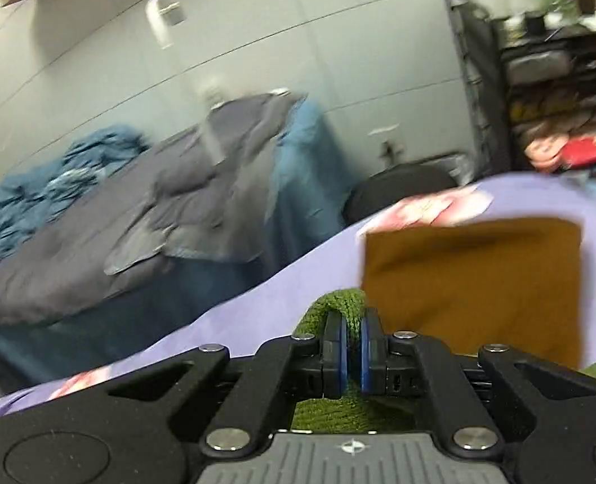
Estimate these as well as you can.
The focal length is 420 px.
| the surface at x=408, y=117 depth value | 4.1 ft |
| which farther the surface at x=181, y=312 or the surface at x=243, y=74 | the surface at x=243, y=74 |
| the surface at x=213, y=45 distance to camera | 3.9 ft |
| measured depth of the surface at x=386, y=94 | 4.0 ft |
